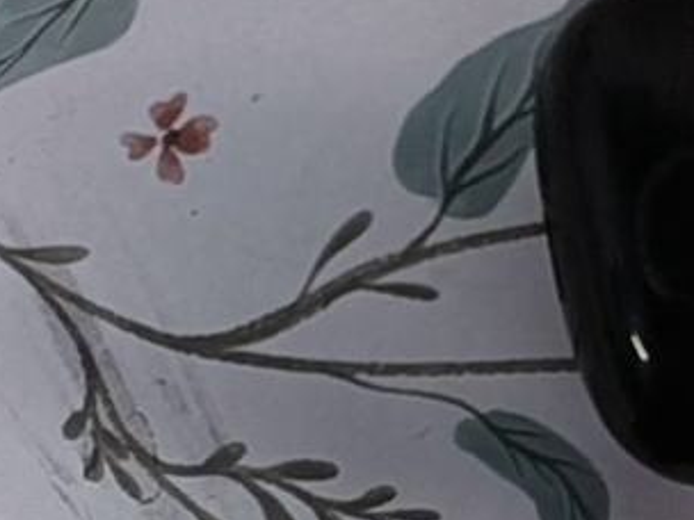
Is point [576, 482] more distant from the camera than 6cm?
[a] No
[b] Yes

[b] Yes

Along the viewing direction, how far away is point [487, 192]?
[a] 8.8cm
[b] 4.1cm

[a] 8.8cm

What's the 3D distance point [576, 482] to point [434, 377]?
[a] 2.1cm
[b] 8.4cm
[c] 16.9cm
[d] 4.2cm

[a] 2.1cm

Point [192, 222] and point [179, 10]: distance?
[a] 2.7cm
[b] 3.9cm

[a] 2.7cm

